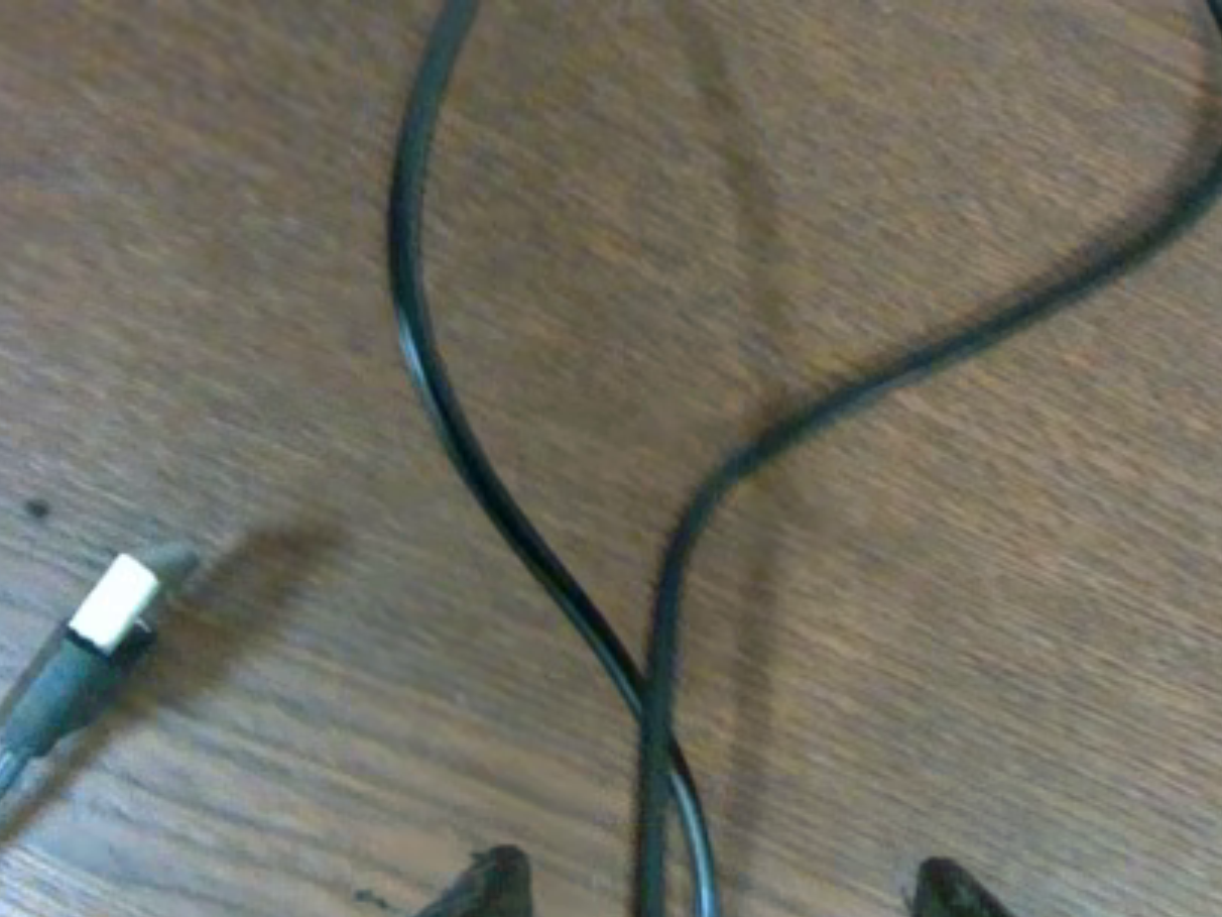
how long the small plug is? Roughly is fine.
around 3 centimeters
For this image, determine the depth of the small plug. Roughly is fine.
around 13 centimeters
